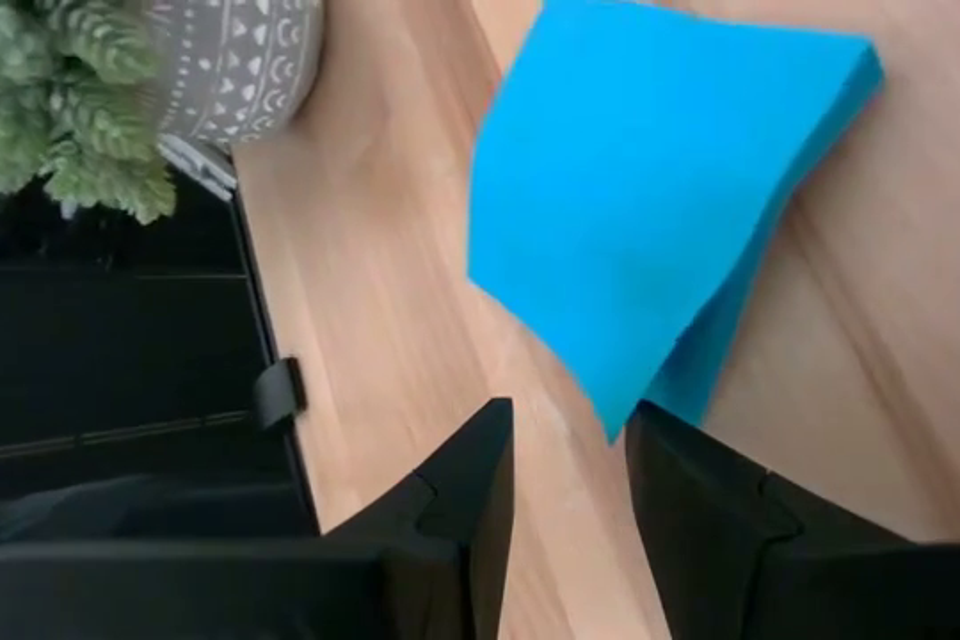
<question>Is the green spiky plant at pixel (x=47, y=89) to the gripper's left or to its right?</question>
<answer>left</answer>
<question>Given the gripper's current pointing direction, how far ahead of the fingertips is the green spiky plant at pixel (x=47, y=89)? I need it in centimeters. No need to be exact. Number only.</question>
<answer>9</answer>
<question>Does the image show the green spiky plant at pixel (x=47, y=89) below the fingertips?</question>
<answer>no</answer>
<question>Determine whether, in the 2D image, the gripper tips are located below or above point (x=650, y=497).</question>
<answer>above</answer>
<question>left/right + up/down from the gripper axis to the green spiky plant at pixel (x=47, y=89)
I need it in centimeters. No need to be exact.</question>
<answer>left by 15, up by 6</answer>
